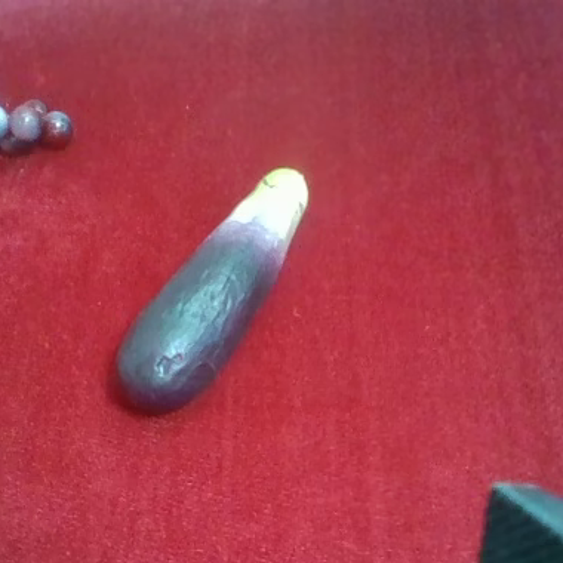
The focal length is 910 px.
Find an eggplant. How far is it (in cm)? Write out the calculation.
Position in the image: (175, 348)
Opposite edges: (183, 266), (253, 316)
Size in the image = sqrt((253 - 183)^2 + (316 - 266)^2) = 86 px
True size ≈ 4.0 cm
Depth = focal length * true size / size in the image = 910 * 4.0 / 86 = 42.3 cm
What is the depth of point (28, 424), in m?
0.42
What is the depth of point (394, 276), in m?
0.45
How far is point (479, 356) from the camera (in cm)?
41.9
